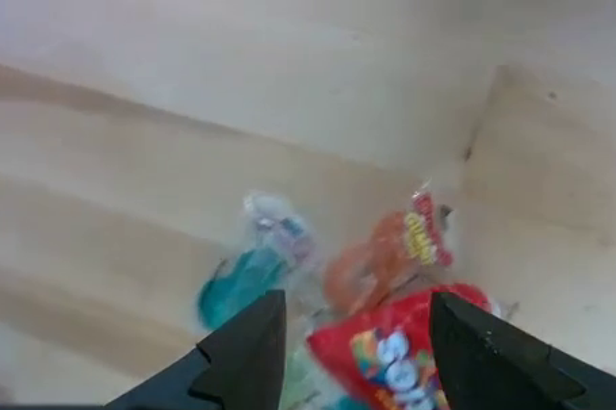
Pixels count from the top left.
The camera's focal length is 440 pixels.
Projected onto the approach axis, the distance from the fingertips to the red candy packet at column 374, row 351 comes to 3 cm.
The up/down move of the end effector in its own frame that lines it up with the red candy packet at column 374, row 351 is 3 cm down.
